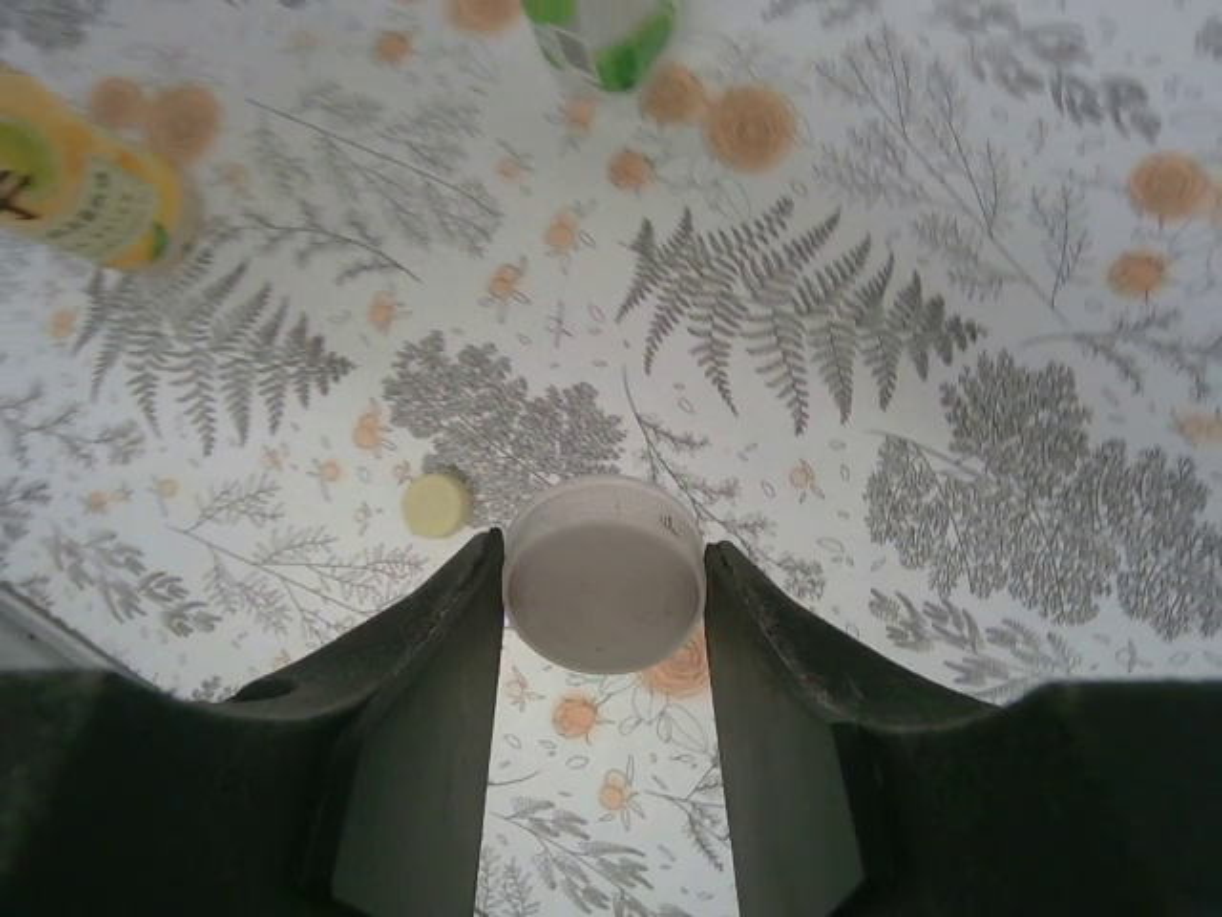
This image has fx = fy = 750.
For my lab report, what is the width of the yellowish cap? Report lengths in cm. Digits only.
Answer:
3.2
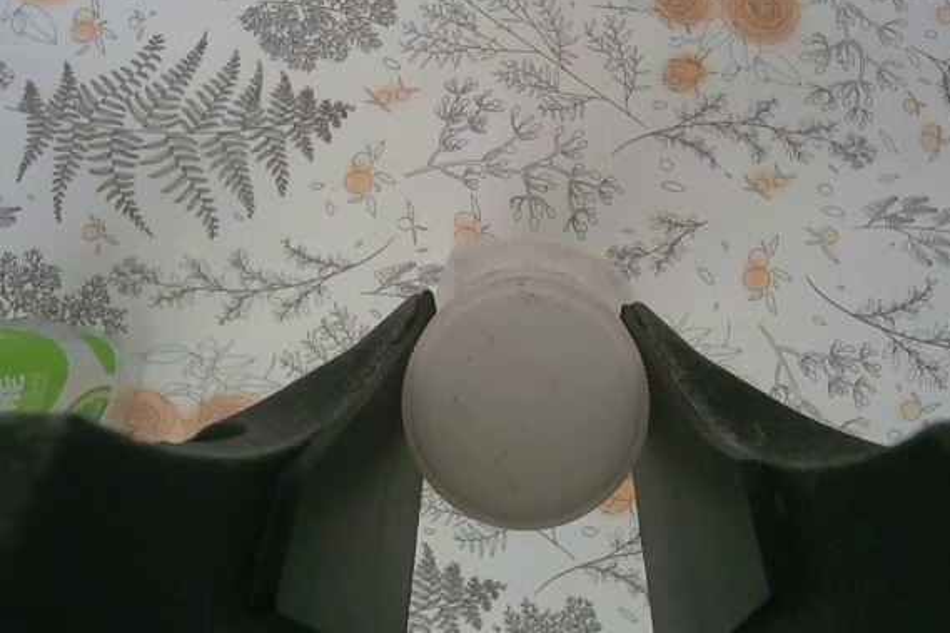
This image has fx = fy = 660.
For my lab report, what is the width of the white cap? Report lengths in cm. Digits only.
Answer:
4.3
